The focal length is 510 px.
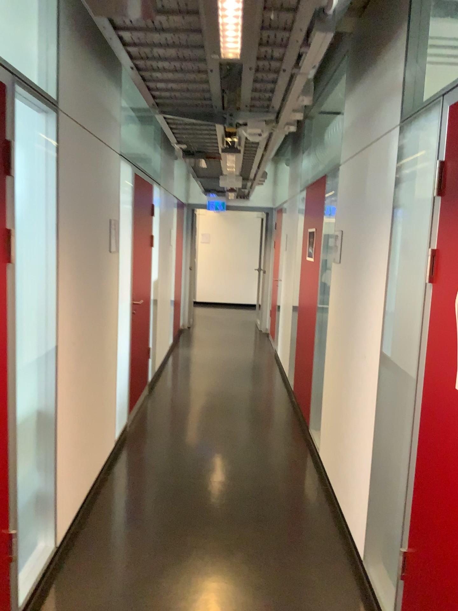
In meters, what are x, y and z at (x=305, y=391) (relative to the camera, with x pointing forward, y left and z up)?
(4.34, -0.66, -0.79)

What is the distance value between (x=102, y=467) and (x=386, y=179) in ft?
8.21

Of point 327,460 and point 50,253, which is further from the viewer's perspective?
point 327,460

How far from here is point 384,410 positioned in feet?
7.78

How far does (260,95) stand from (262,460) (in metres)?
2.53

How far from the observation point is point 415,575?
175 centimetres

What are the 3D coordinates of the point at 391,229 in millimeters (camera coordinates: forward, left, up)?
(2248, -723, 308)

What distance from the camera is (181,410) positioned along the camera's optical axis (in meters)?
4.68

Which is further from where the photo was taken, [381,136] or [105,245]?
[105,245]

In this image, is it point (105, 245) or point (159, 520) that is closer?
point (159, 520)

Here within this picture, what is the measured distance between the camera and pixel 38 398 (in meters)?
2.31

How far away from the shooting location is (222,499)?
3.16 m

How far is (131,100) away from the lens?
11.5 ft

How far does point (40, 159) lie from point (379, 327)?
1682 mm

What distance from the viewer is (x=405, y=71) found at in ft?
7.28

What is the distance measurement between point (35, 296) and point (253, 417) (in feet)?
9.38

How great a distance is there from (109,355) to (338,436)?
158 cm

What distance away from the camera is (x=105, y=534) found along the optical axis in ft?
9.01

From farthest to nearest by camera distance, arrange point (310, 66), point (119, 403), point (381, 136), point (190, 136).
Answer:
point (119, 403), point (190, 136), point (381, 136), point (310, 66)

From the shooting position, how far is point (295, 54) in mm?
1886

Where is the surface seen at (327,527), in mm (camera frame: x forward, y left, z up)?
(2902, -565, -1307)

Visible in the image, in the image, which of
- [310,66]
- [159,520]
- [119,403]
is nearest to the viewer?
[310,66]

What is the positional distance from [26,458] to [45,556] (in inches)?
24.5
